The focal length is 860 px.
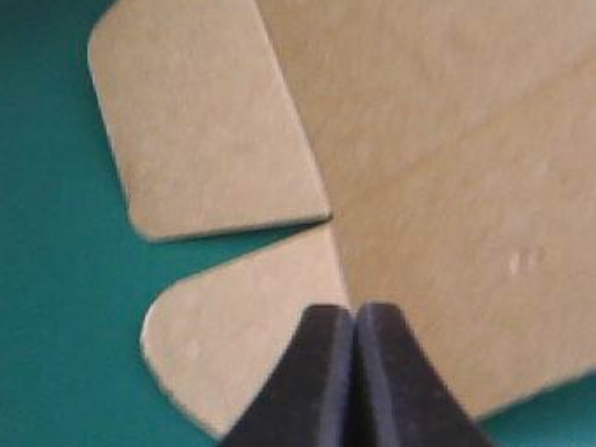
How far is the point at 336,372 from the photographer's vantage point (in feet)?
0.325

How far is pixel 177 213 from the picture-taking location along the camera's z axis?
431mm

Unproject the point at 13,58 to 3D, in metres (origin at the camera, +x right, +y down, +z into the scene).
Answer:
(-0.169, -0.099, 0.519)

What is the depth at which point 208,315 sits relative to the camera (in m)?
0.399

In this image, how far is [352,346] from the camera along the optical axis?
0.107 metres

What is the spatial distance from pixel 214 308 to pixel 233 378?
35 mm

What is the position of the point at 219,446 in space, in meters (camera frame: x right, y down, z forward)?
(-0.007, 0.021, 0.086)

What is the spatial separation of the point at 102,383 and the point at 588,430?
0.207m

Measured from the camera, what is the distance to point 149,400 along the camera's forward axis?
0.388 metres

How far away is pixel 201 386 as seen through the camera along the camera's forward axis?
0.382 metres

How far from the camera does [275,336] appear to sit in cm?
38.4

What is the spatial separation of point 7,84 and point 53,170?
78 millimetres

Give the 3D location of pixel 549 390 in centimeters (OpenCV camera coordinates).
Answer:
(10.0, 6.6, 34.6)

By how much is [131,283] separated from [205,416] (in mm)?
80

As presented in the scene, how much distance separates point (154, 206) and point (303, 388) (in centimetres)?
35.1

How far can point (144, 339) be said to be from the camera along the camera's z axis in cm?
40.0

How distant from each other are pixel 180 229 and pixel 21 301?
8.1cm

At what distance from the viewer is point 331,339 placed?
0.349 feet
